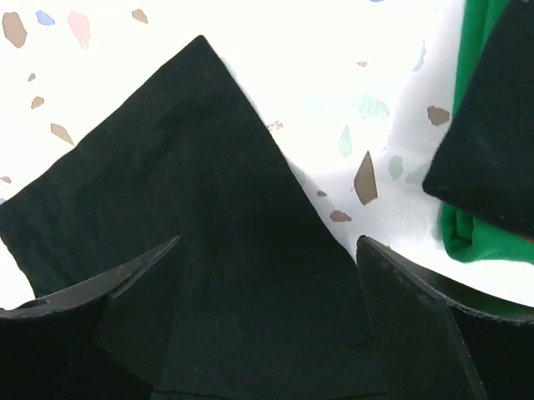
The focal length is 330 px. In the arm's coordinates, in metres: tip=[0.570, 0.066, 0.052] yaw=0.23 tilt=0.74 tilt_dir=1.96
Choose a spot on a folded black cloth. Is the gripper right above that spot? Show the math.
Folded black cloth: at (492, 125)
Going straight down, the gripper lands at: (280, 229)
Gap right in the image ≈ 0.075 m
Gap up in the image ≈ 0.049 m
Image right, in the arm's axes = (cos(yaw), sin(yaw)) = (cos(0.23), sin(0.23)) = (0.974, 0.228)
Image up, in the arm's axes = (-sin(yaw), cos(yaw)) = (-0.228, 0.974)
Move = gap right × image right + gap up × image up = 0.075 × (0.974, 0.228) + 0.049 × (-0.228, 0.974) = (0.062, 0.065) m
New position = tip + move = (0.570, 0.066) + (0.062, 0.065) = (0.632, 0.131) m
Length of the move = √(0.062² + 0.065²) = 0.090 m
Lined up (within 0.02 m)? 0.090 ≥ 0.02, so no
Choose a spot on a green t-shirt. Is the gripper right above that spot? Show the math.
Green t-shirt: at (467, 237)
Going straight down, the gripper lands at: (280, 229)
Gap right in the image ≈ 0.091 m
Gap up in the image ≈ 0.001 m
Image right, in the arm's axes = (cos(yaw), sin(yaw)) = (cos(0.23), sin(0.23)) = (0.974, 0.228)
Image up, in the arm's axes = (-sin(yaw), cos(yaw)) = (-0.228, 0.974)
Move = gap right × image right + gap up × image up = 0.091 × (0.974, 0.228) + 0.001 × (-0.228, 0.974) = (0.088, 0.022) m
New position = tip + move = (0.570, 0.066) + (0.088, 0.022) = (0.658, 0.088) m
Length of the move = √(0.088² + 0.022²) = 0.091 m
Lined up (within 0.02 m)? 0.091 ≥ 0.02, so no
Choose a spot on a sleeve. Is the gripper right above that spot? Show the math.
Sleeve: at (209, 167)
Going straight down, the gripper lands at: (280, 229)
Gap right in the image ≈ -0.039 m
Gap up in the image ≈ 0.034 m
Image right, in the arm's axes = (cos(yaw), sin(yaw)) = (cos(0.23), sin(0.23)) = (0.974, 0.228)
Image up, in the arm's axes = (-sin(yaw), cos(yaw)) = (-0.228, 0.974)
Move = gap right × image right + gap up × image up = -0.039 × (0.974, 0.228) + 0.034 × (-0.228, 0.974) = (-0.046, 0.024) m
New position = tip + move = (0.570, 0.066) + (-0.046, 0.024) = (0.524, 0.090) m
Length of the move = √((-0.046)² + 0.024²) = 0.052 m
Lined up (within 0.02 m)? 0.052 ≥ 0.02, so no
